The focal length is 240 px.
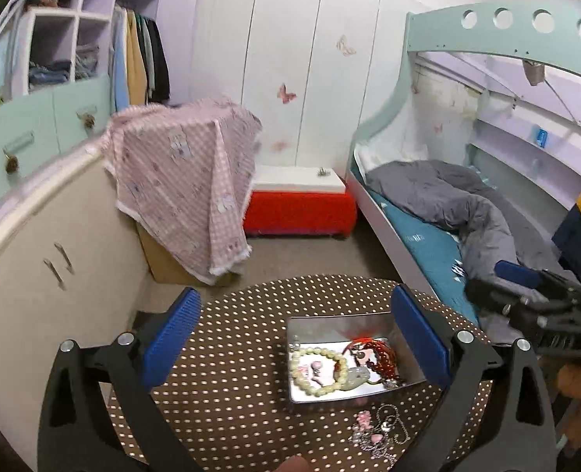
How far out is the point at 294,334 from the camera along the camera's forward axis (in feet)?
0.833

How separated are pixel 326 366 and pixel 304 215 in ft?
3.974

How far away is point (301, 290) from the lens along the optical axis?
0.349 m

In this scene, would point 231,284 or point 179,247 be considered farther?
point 231,284

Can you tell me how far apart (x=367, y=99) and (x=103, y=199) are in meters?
1.569

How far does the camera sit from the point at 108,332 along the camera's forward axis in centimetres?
68.0

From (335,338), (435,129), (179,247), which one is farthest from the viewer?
(435,129)

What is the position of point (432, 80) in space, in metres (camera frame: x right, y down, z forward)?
(1.026, -1.106, 1.237)

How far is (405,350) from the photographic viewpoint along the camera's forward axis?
0.235m

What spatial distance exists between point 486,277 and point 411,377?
662mm

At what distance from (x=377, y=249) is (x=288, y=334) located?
4.820 feet

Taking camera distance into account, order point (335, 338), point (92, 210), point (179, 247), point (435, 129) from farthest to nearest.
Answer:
point (435, 129)
point (179, 247)
point (92, 210)
point (335, 338)

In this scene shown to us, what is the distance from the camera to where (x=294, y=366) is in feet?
0.801

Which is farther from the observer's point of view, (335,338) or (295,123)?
(295,123)

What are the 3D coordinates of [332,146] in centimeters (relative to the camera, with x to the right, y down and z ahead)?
(28.1, -60.7, 153.6)

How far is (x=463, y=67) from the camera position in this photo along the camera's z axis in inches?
43.45

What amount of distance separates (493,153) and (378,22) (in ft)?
4.276

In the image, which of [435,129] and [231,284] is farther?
[435,129]

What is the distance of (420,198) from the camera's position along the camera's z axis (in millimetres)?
1115

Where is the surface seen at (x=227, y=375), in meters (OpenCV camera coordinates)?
(-0.071, 0.159, 0.234)

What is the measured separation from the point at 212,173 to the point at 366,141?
113.3 cm

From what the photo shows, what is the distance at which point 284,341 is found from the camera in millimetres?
280

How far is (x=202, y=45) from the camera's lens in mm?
1022
